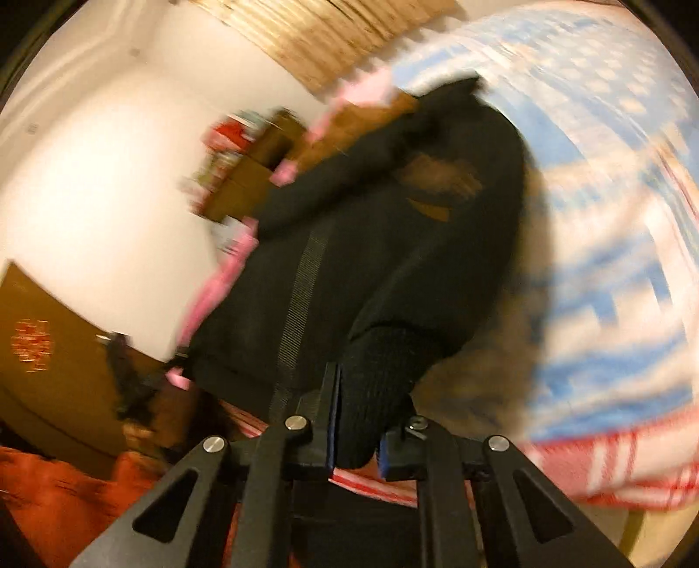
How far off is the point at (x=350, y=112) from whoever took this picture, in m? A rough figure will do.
0.43
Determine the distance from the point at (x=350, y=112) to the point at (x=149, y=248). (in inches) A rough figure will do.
70
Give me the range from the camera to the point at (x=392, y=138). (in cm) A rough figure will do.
27
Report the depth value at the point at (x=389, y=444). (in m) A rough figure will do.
0.07
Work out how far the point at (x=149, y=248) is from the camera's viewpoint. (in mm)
1484
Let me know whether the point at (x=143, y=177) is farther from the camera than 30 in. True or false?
True
